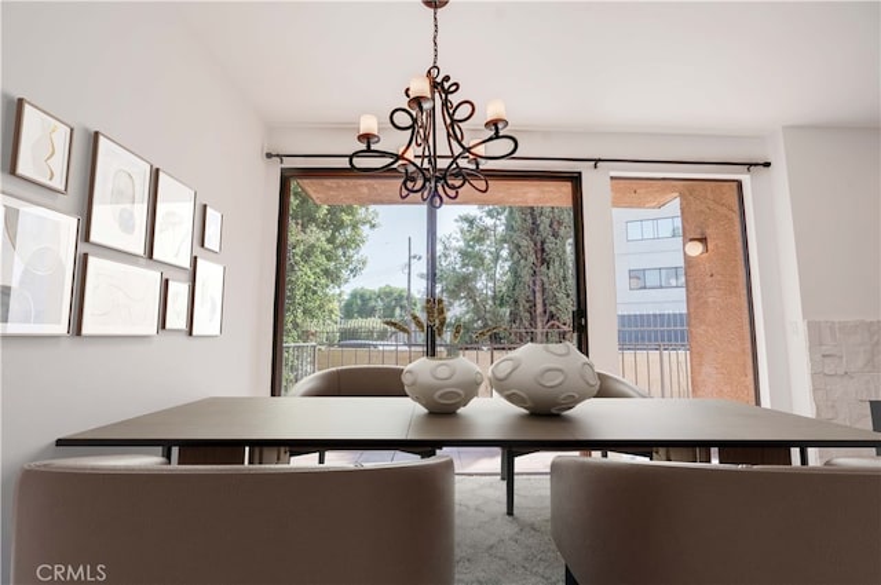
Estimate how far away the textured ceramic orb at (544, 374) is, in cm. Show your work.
Edges: (488, 378), (599, 379)
Physical span ≈ 35.3 cm
Span in pixels = sqrt((599 - 488)^2 + (379 - 378)^2) = 111 px
Focal length ≈ 400 px
Depth = focal length * physical span / span in pixels = 400 * 35.3 / 111 = 127.2 cm
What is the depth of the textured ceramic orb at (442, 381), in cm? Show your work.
Edges: (400, 378), (484, 378)
Physical span ≈ 28.0 cm
Span in pixels = 484 - 400 = 84 px
Depth = focal length * physical span / span in pixels = 400 * 28.0 / 84 = 133.3 cm
